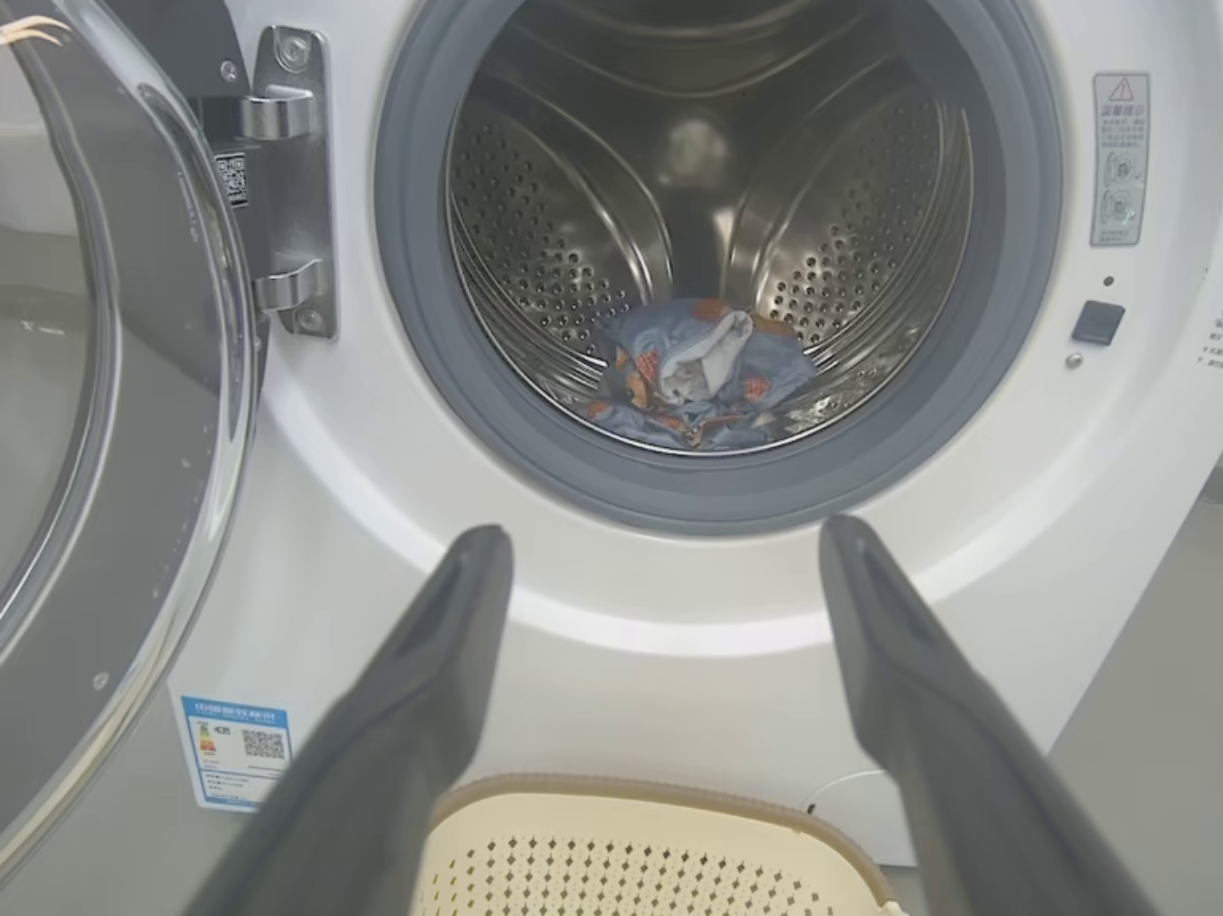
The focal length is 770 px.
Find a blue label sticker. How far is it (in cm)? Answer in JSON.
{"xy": [237, 735], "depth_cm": 50.2}
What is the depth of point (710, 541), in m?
0.463
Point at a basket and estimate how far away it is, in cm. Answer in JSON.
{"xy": [598, 883], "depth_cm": 48.9}
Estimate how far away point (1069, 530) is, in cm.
44.2
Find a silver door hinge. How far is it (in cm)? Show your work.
Pixel: (280, 199)
Endpoints: (267, 27), (281, 321)
Apparent span = √((281 - 267)² + (321 - 27)²) = 294 px
Real span ≈ 12.8 cm
Depth = focal length · real span / apparent span = 770 · 12.8 / 294 = 33.5 cm
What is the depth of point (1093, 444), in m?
0.430
